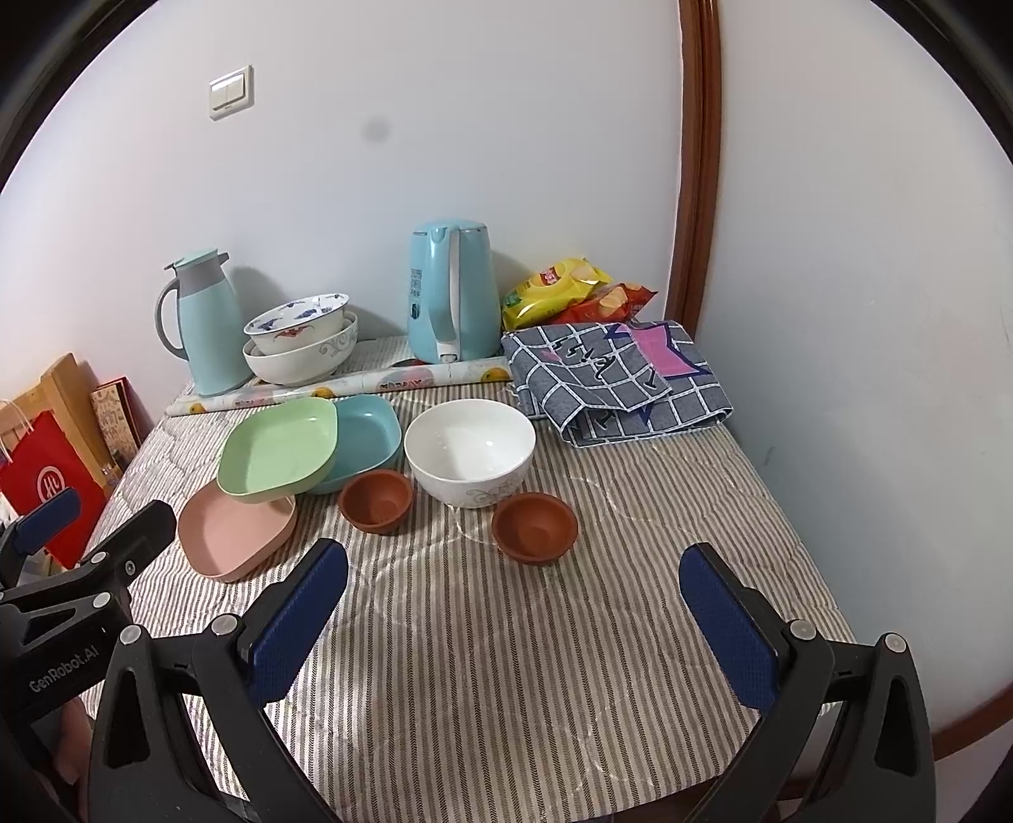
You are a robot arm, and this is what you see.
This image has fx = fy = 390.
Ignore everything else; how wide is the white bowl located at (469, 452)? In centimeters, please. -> 11.6 centimetres
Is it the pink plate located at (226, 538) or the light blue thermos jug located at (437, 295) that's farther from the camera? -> the light blue thermos jug
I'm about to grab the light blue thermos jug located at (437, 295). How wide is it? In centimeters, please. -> 12.5 centimetres
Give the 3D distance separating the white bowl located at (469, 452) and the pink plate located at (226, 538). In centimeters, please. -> 28.3 centimetres
